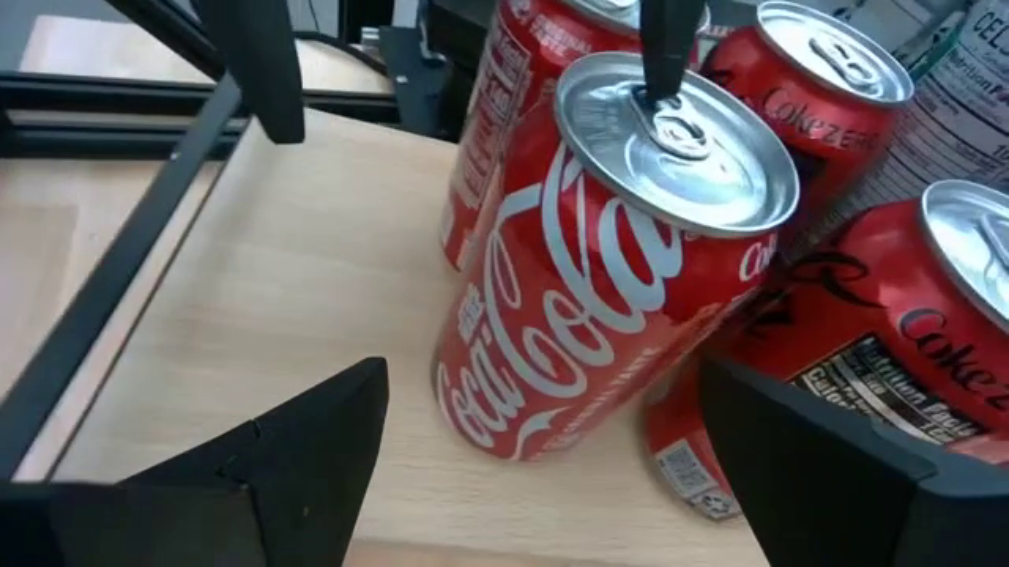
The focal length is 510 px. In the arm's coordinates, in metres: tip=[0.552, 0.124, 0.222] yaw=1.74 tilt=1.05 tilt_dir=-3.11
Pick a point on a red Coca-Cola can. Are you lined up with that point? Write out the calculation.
Red Coca-Cola can: pixel (642, 199)
Where the gripper would land if it went straight down: (477, 486)
Offset right in the picture ≈ 0.005 m
Offset up in the picture ≈ 0.014 m
Picture right, in the arm's axes = (cos(yaw), sin(yaw)) = (cos(1.74), sin(1.74)) = (-0.168, 0.986)
Picture up, in the arm's axes = (-sin(yaw), cos(yaw)) = (-0.986, -0.168)
Move = offset right · picture right + offset up · picture up = 0.005 · (-0.168, 0.986) + 0.014 · (-0.986, -0.168) = (-0.015, 0.003) m
Target = tip + move = (0.552, 0.124) + (-0.015, 0.003) = (0.537, 0.127) m
Length of the move = √((-0.015)² + 0.003²) = 0.015 m
Lined up (within 0.02 m)? 0.015 < 0.02, so yes
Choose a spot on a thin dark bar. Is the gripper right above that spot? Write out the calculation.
Thin dark bar: pixel (33, 396)
Where the gripper would land if it went straight down: (477, 486)
Offset right in the picture ≈ -0.117 m
Offset up in the picture ≈ 0.002 m
Picture right, in the arm's axes = (cos(yaw), sin(yaw)) = (cos(1.74), sin(1.74)) = (-0.168, 0.986)
Picture up, in the arm's axes = (-sin(yaw), cos(yaw)) = (-0.986, -0.168)
Move = offset right · picture right + offset up · picture up = -0.117 · (-0.168, 0.986) + 0.002 · (-0.986, -0.168) = (0.018, -0.116) m
Target = tip + move = (0.552, 0.124) + (0.018, -0.116) = (0.570, 0.008) m
Length of the move = √(0.018² + (-0.116)²) = 0.117 m
Lined up (within 0.02 m)? 0.117 ≥ 0.02, so no
